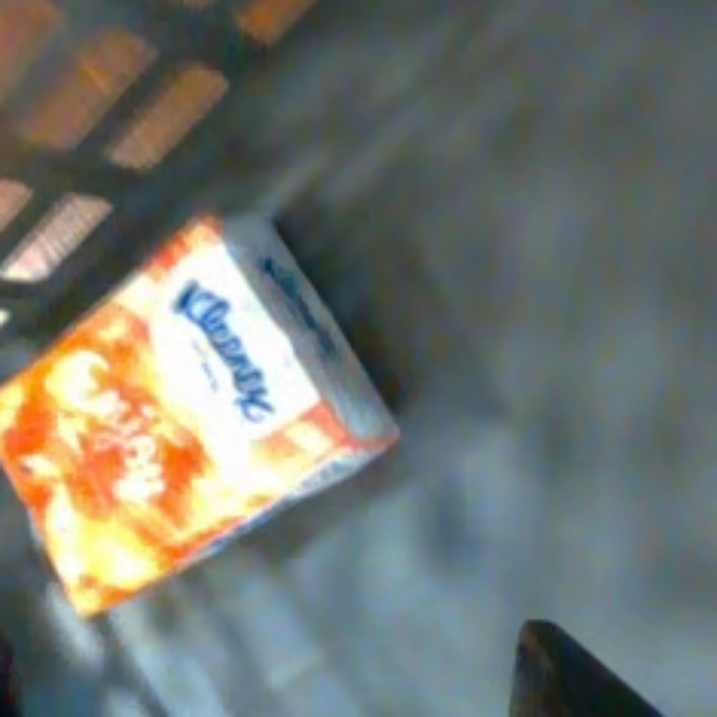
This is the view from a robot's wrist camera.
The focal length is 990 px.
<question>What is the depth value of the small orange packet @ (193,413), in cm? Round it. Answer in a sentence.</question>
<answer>From where the picture was taken, the small orange packet @ (193,413) is about 19 cm away.</answer>
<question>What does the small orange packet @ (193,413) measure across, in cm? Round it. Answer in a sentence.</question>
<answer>To fit around the small orange packet @ (193,413), the fingers should spread 5 cm.</answer>
